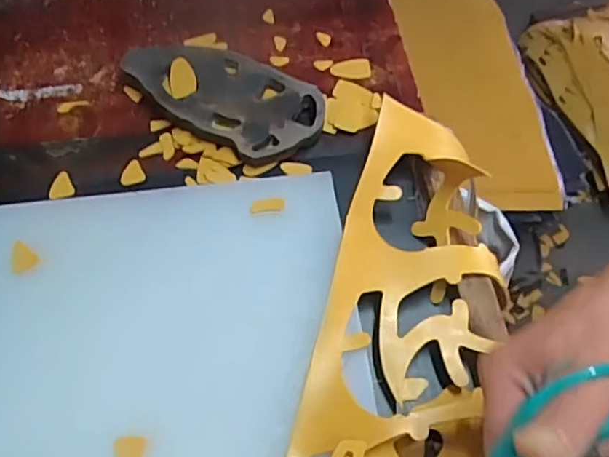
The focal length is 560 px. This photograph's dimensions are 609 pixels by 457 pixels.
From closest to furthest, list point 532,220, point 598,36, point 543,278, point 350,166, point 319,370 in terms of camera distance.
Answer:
point 319,370
point 350,166
point 532,220
point 543,278
point 598,36

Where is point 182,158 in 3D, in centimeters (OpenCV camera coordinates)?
(-12.8, -7.3, 58.8)

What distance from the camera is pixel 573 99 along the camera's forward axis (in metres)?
1.594

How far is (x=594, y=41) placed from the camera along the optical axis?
162.0 cm

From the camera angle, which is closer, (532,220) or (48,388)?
(48,388)

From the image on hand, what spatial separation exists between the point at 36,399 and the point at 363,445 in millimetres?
285

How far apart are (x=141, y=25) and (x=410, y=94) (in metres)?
0.343

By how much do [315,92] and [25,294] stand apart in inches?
13.69

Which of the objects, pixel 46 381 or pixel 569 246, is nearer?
pixel 46 381

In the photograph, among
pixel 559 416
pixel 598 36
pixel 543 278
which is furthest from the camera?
pixel 598 36

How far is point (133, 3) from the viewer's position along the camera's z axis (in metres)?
0.722

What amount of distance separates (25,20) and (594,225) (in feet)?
4.632

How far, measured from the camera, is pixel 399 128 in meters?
0.551

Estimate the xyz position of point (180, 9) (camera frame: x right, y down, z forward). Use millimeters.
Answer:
(-157, -275, 709)

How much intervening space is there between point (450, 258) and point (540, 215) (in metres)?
0.874

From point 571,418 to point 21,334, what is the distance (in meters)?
0.431

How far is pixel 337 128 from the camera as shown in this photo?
0.606 m

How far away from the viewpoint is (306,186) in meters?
0.543

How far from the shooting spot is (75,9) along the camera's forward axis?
2.318 feet

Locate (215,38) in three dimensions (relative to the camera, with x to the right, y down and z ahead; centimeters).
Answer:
(-10.7, -22.9, 67.7)

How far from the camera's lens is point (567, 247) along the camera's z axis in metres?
1.521

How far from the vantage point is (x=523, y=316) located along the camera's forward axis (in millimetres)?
1429

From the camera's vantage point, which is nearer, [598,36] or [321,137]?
[321,137]
